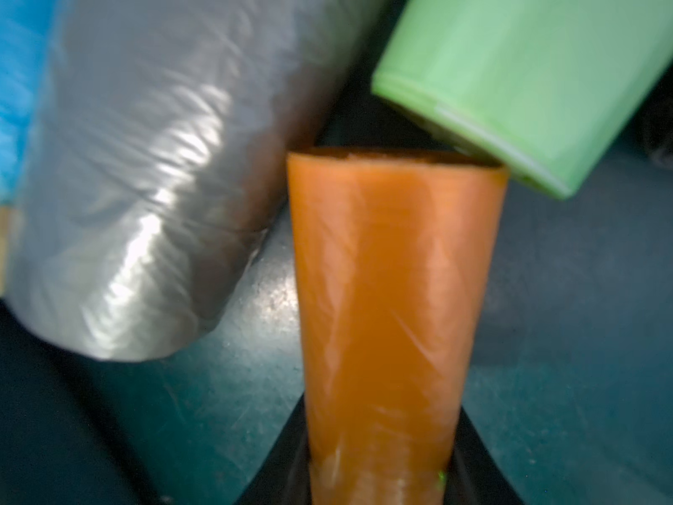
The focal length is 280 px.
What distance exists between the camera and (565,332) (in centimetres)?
9.2

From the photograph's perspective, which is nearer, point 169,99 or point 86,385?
point 169,99

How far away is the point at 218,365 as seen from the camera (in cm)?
11.7

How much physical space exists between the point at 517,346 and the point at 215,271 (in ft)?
0.329

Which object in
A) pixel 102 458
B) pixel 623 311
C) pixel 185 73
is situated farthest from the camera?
pixel 102 458

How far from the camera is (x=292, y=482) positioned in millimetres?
61

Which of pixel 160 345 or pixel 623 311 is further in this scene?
pixel 623 311

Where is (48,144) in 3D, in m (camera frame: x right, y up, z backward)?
(-0.053, 0.019, -0.057)

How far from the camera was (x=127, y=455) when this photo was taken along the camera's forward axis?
14.0cm

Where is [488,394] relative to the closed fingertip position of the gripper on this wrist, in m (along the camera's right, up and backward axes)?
(0.045, -0.003, -0.010)

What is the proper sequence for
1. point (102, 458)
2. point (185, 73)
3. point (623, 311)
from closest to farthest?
point (185, 73) → point (623, 311) → point (102, 458)

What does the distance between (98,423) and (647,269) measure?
0.212 m

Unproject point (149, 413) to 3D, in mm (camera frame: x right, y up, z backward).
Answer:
(-78, -64, -131)

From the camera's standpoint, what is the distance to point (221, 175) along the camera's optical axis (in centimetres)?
5.4

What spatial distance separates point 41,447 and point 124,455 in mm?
43

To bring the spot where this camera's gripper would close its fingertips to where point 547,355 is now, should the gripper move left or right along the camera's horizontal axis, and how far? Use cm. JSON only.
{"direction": "right", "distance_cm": 6.2}

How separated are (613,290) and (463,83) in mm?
91

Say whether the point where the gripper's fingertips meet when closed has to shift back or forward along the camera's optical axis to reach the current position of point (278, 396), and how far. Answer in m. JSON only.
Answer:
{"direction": "forward", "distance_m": 0.024}

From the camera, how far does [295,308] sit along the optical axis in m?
0.104

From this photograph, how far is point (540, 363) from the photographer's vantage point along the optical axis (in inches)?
3.85

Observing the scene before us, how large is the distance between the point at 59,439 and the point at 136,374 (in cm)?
2.6

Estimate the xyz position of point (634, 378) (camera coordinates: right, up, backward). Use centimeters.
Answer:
(10.8, -4.3, -9.5)

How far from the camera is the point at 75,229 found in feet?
0.190

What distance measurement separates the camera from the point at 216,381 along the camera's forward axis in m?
0.120

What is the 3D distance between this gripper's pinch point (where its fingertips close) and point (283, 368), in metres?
0.039

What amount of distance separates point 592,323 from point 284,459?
104mm
